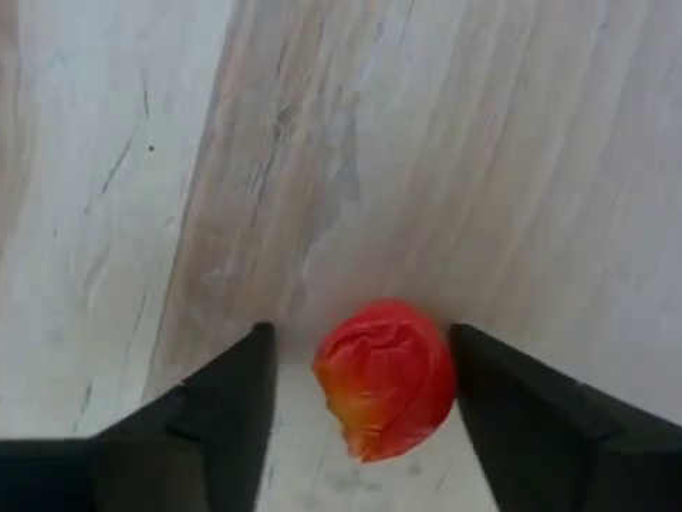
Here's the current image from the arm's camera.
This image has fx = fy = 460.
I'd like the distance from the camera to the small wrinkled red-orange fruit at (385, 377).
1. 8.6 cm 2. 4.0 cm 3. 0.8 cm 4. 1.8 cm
1.
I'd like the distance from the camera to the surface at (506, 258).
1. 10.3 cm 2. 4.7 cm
1.
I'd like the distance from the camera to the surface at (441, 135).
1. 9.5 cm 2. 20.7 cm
1.
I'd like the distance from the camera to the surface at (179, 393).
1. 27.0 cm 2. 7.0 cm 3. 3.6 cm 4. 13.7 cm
2.
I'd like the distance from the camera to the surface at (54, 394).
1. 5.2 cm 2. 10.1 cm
2.
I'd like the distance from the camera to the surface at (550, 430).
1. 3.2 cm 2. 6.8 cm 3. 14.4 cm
2.
